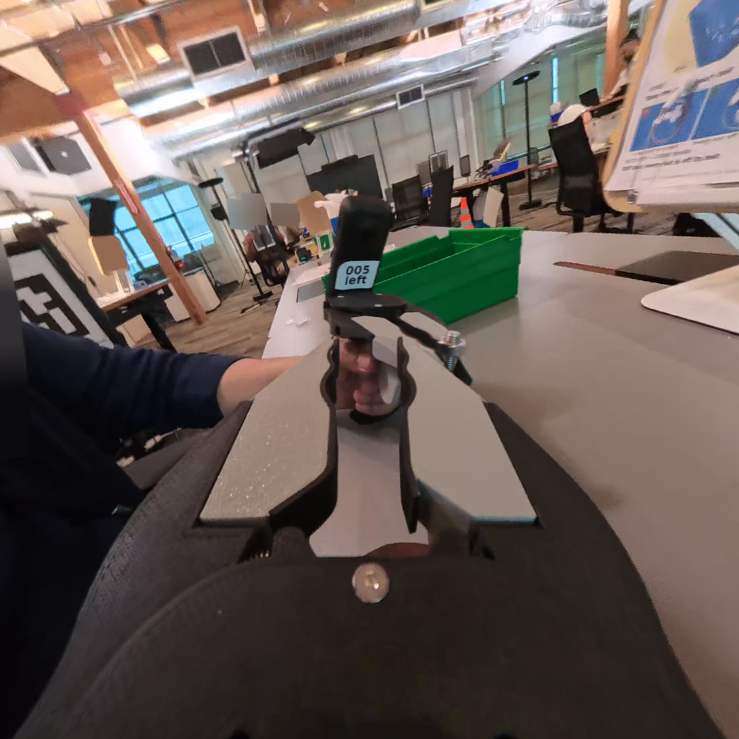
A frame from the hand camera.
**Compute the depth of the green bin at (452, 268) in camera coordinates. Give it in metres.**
0.439 m

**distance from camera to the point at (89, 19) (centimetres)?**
297.8 cm

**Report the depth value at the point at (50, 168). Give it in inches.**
165.8 in

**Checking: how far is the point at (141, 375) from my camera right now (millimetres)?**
395 mm

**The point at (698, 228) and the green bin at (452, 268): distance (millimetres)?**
2634 mm

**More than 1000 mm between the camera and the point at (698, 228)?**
yes

